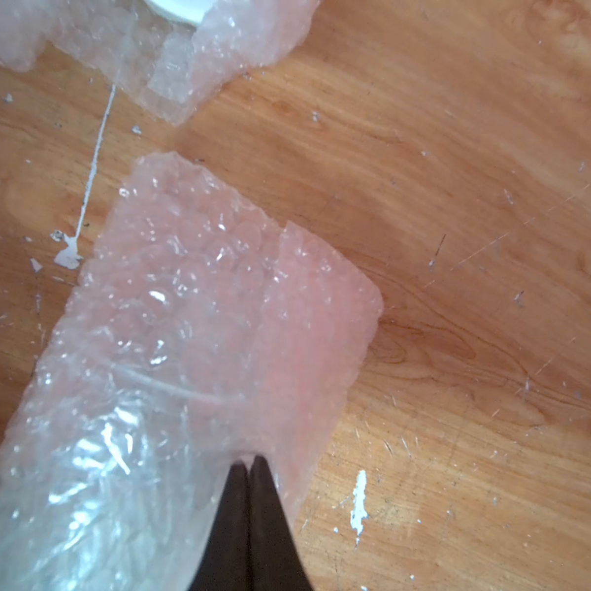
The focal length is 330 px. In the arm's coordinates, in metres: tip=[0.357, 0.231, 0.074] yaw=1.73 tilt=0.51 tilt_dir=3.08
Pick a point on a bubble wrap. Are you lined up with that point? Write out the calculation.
Bubble wrap: pixel (170, 62)
Going straight down, the gripper lands at: (236, 410)
Gap right in the image ≈ -0.032 m
Gap up in the image ≈ 0.144 m
Image right, in the arm's axes = (cos(yaw), sin(yaw)) = (cos(1.73), sin(1.73)) = (-0.159, 0.987)
Image up, in the arm's axes = (-sin(yaw), cos(yaw)) = (-0.987, -0.159)
Move = gap right · image right + gap up · image up = -0.032 · (-0.159, 0.987) + 0.144 · (-0.987, -0.159) = (-0.137, -0.054) m
Goal = tip + move = (0.357, 0.231) + (-0.137, -0.054) = (0.220, 0.177) m
Distance to move = √((-0.137)² + (-0.054)²) = 0.147 m
Lined up (within 0.02 m)? 0.147 ≥ 0.02, so no
